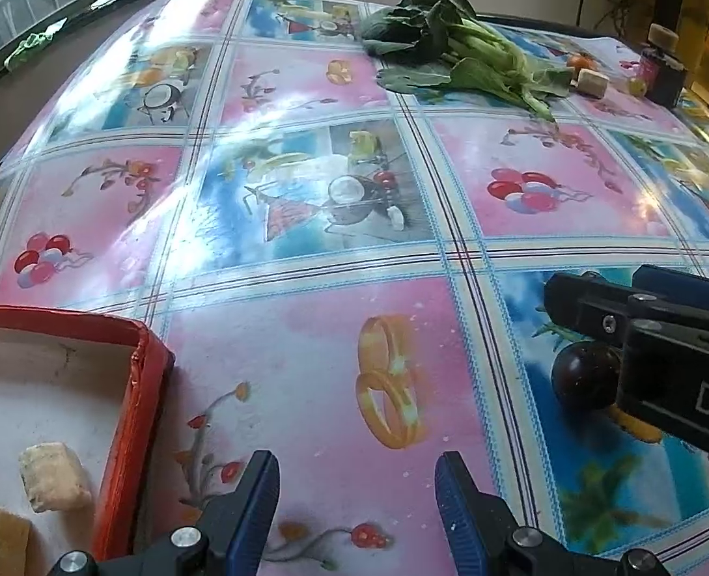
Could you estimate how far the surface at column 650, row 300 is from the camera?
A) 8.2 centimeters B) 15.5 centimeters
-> A)
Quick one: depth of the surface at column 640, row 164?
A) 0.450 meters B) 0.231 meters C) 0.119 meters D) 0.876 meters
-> B)
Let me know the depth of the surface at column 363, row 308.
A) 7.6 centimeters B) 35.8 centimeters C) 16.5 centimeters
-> C)
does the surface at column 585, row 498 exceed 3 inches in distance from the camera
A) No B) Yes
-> B)
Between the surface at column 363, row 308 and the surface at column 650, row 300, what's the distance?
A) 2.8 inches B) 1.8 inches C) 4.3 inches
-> C)
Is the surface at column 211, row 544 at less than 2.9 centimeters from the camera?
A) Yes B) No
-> B)
